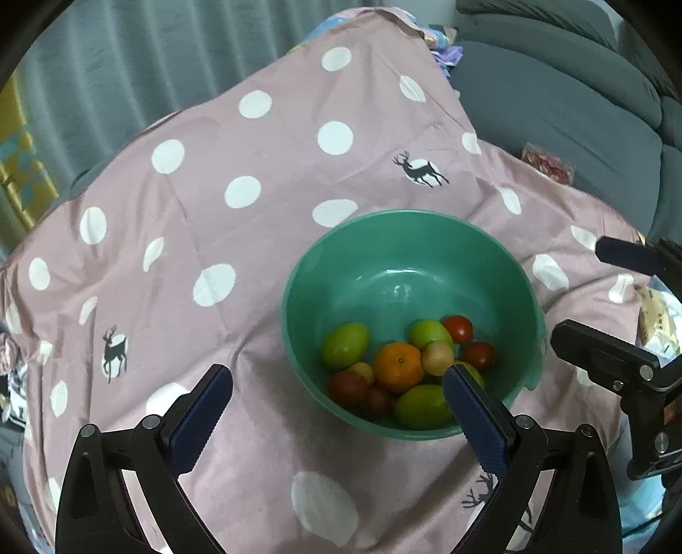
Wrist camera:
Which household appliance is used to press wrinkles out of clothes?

An iron.

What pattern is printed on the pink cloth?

It has white polka dots, some of them with dark deer figures.

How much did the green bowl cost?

Can't tell from the photo.

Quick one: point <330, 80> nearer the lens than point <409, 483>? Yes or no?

no

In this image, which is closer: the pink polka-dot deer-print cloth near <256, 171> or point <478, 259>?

I'd say point <478, 259>.

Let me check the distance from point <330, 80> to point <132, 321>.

Roughly 21.8 inches in a straight line.

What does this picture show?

A green bowl holding an orange fruit and other green and reddish-brown rounded items sits on a patterned pink cloth, with black gripper fingers in the foreground and grey cushioned seating behind.

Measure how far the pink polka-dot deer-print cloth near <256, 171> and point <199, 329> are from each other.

~12.0 inches

